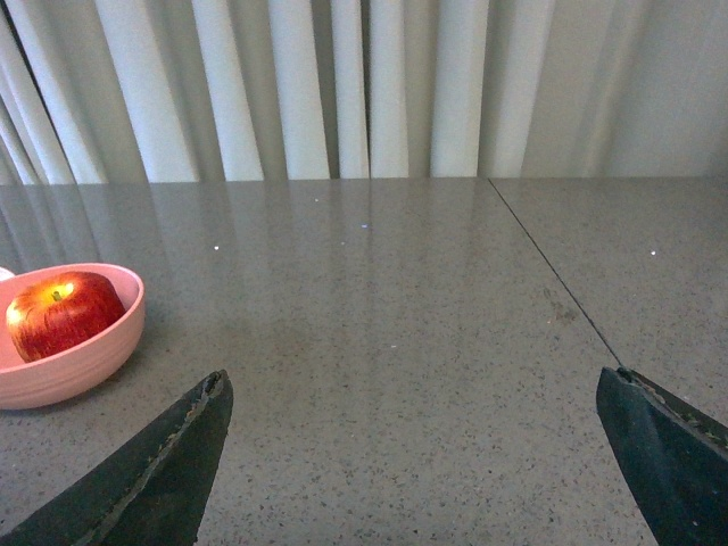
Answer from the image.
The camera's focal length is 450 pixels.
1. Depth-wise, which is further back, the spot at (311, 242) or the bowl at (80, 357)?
spot at (311, 242)
